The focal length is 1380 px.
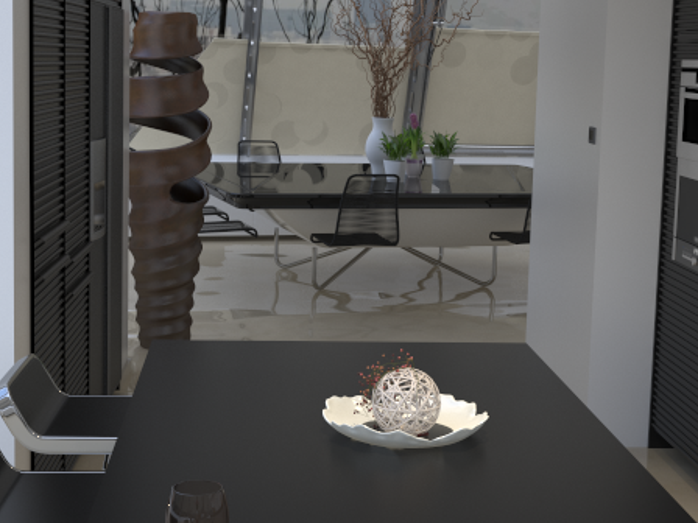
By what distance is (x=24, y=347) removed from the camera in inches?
169

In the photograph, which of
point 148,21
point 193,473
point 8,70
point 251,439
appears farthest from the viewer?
point 148,21

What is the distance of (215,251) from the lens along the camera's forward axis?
11.5 metres

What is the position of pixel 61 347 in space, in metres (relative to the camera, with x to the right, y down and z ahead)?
(-1.02, 0.31, 5.00)

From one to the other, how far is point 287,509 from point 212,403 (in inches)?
28.7

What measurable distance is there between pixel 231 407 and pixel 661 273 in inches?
124

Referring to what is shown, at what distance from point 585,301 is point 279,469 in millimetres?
3546

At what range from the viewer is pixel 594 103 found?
580cm

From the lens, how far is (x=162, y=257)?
749 centimetres

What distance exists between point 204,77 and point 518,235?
392cm

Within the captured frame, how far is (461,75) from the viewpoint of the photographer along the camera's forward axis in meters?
12.8

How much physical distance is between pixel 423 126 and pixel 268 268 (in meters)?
2.92

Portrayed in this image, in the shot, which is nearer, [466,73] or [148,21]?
[148,21]

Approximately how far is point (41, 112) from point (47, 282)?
594mm

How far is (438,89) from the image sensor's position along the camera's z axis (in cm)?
1276

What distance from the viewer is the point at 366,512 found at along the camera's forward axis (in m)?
2.32

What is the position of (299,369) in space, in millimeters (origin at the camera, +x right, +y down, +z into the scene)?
(-118, 263, 3379)

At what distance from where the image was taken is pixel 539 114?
703cm

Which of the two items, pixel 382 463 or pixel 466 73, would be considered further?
pixel 466 73

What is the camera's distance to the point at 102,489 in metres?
2.43

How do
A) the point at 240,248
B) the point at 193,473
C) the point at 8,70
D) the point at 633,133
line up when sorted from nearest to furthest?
the point at 193,473
the point at 8,70
the point at 633,133
the point at 240,248

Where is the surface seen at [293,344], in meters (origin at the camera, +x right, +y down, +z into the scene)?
(-0.14, 0.22, 3.67)

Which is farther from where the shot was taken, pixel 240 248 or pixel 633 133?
pixel 240 248
